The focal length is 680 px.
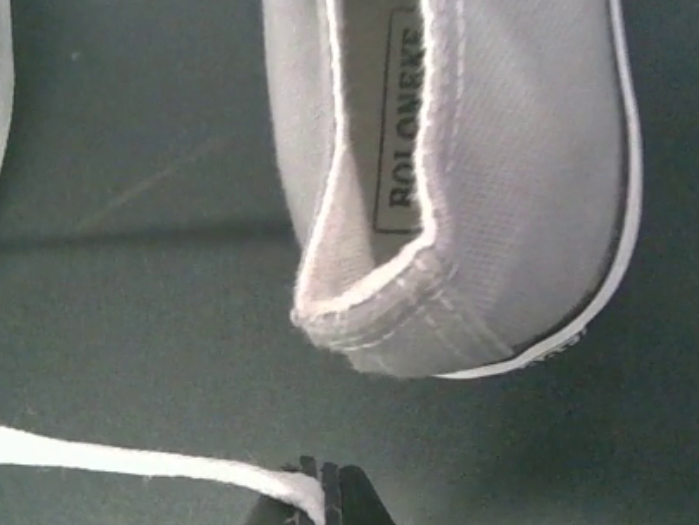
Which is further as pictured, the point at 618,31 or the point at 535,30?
the point at 618,31

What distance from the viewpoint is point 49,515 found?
0.176 metres

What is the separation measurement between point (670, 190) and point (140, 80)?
133 mm

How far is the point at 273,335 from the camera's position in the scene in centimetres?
16.3

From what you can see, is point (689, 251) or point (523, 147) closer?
point (523, 147)

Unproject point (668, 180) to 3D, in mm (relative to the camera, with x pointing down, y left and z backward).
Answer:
(-17, -65, -142)

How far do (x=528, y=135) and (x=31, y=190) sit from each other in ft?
0.481

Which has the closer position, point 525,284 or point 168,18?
point 525,284

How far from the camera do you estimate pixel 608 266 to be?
128mm

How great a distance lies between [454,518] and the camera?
147mm

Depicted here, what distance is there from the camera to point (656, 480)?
137 millimetres

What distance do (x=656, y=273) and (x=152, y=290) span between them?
0.387 ft

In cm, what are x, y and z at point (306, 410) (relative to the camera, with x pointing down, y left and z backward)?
(3.5, 1.0, -15.8)

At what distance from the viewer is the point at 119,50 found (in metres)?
0.184

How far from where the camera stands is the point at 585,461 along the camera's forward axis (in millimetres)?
141

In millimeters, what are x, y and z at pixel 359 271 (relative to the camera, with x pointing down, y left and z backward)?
(1, -1, -81)

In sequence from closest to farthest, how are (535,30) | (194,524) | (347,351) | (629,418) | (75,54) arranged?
(347,351)
(535,30)
(629,418)
(194,524)
(75,54)

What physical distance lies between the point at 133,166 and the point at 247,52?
0.141 feet

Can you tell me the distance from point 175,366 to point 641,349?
0.353ft

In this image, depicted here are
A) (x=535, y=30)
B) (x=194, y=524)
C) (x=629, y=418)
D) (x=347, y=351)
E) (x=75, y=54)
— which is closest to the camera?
(x=347, y=351)

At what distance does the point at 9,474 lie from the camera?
0.593 ft

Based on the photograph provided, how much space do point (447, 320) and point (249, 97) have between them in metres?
0.108

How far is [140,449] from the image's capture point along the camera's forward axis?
170mm
